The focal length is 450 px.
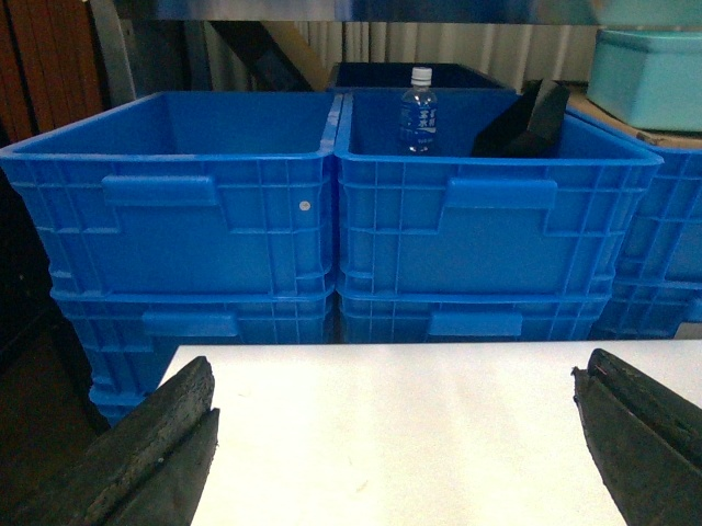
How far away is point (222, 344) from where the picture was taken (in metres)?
0.511

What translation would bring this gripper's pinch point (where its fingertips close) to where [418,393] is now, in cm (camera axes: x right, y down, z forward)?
(4.8, 9.7, 33.4)

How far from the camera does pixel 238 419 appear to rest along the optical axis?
1.337 ft

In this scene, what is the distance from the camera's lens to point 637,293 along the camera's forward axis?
531 millimetres

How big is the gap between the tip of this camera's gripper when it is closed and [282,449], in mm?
316

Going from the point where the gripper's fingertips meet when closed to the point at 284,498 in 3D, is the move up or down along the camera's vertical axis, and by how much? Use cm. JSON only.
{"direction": "down", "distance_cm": 15.2}

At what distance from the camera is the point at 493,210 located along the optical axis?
1.429 feet

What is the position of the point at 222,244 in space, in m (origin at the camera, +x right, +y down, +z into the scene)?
(-0.138, -0.027, 0.447)

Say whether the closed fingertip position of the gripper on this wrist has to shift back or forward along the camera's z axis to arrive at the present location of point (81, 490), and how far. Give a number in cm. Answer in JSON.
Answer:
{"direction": "back", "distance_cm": 3.6}

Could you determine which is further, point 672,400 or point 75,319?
point 75,319

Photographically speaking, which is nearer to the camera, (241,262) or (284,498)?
(284,498)

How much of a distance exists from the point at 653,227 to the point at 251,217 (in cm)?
43.6

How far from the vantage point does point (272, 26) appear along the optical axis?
1.186 m

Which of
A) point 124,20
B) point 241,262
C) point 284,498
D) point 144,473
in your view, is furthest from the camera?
point 124,20

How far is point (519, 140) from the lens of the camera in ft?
2.013

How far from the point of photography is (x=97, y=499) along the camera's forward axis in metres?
0.063

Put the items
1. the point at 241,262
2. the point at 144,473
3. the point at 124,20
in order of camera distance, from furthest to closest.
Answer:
the point at 124,20 > the point at 241,262 > the point at 144,473

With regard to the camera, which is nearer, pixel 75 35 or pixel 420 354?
pixel 420 354

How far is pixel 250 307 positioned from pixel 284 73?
2.890 feet

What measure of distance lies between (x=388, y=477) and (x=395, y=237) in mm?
223

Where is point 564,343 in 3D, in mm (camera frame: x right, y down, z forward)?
(230, 81, 499)

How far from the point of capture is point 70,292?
0.475 m

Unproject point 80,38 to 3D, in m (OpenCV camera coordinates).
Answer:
(-0.430, -0.360, 0.684)

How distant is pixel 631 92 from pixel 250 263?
49.8cm

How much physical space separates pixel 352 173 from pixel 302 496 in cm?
27.9

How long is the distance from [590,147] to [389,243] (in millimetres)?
280

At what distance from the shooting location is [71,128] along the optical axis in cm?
48.7
